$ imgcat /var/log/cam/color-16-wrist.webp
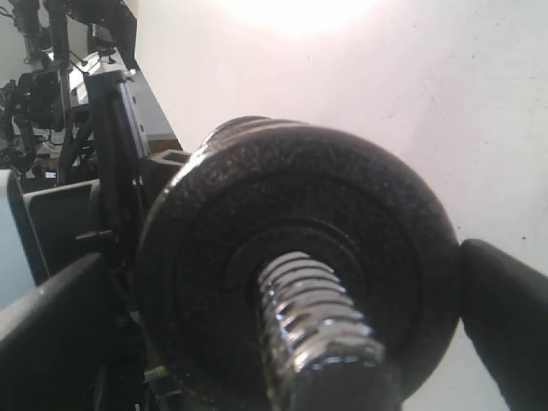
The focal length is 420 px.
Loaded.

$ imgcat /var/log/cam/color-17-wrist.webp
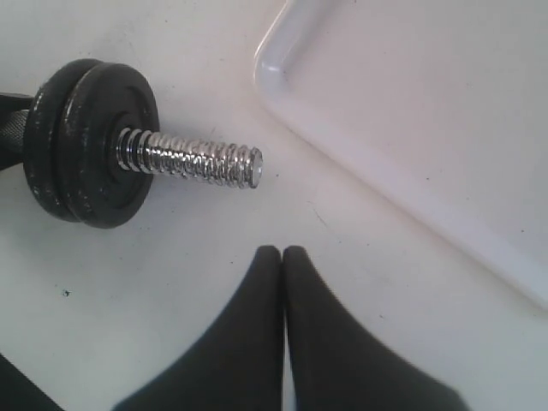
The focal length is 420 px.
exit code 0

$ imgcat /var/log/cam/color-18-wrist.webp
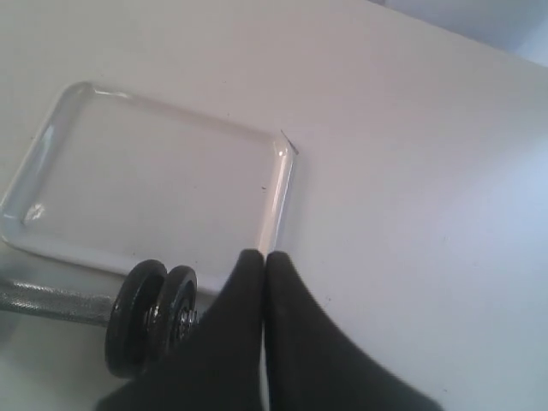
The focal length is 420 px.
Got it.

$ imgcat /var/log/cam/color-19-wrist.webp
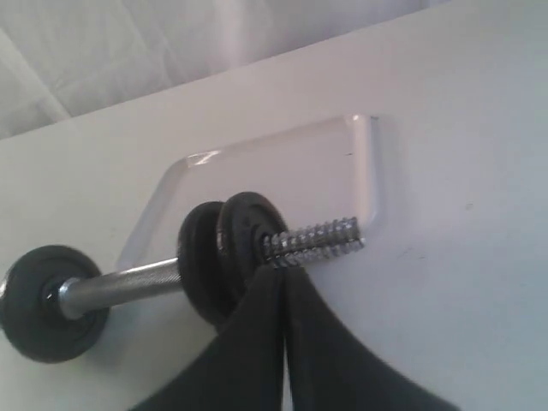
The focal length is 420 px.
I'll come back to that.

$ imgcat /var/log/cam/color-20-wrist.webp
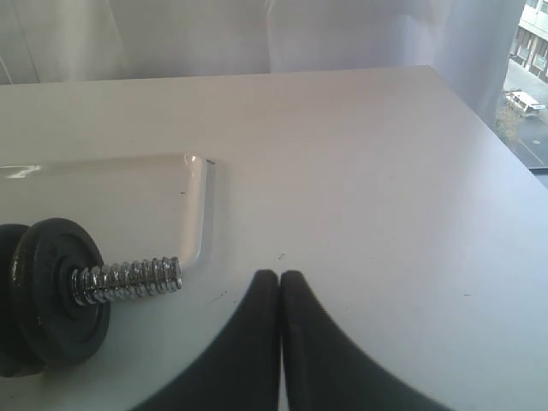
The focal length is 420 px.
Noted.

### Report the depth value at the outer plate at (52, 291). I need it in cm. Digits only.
23.6

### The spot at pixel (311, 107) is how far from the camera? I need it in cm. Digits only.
64.9

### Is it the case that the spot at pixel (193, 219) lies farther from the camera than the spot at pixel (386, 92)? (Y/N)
N

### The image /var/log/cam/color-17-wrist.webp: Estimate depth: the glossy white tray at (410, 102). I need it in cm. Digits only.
22.8

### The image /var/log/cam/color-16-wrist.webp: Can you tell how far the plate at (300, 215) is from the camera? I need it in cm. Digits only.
9.5

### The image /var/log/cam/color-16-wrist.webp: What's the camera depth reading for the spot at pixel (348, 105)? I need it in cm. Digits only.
28.6

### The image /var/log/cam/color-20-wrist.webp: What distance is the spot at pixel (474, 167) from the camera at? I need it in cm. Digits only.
50.4

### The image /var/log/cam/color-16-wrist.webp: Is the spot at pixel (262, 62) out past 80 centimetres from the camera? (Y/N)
N

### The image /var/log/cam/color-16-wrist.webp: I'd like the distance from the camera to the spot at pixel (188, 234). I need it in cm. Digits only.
9.5

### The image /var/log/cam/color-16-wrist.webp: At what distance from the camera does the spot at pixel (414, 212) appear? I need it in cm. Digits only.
9.7

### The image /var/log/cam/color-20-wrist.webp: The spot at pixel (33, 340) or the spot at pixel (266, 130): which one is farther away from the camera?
spot at pixel (266, 130)

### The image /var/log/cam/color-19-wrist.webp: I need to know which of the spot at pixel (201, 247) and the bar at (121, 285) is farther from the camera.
bar at (121, 285)

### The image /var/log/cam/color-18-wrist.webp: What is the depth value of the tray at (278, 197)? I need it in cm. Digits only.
51.2

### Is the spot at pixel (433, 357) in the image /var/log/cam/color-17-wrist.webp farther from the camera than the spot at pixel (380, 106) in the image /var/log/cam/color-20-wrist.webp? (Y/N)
N

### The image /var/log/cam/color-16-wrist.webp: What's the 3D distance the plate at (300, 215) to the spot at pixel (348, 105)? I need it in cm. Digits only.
20.6

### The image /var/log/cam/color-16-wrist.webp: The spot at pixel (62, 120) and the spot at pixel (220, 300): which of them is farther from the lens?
spot at pixel (62, 120)

